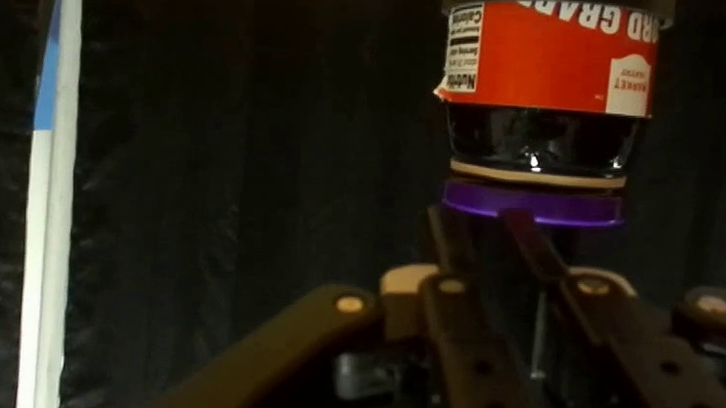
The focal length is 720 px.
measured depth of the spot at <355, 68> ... 78.5 cm
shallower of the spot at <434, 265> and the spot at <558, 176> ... The spot at <434, 265>
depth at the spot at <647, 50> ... 23.0 cm
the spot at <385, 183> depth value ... 78.9 cm
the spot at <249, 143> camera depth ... 84.5 cm
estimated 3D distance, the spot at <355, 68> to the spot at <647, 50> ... 57.2 cm
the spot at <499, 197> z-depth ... 23.4 cm
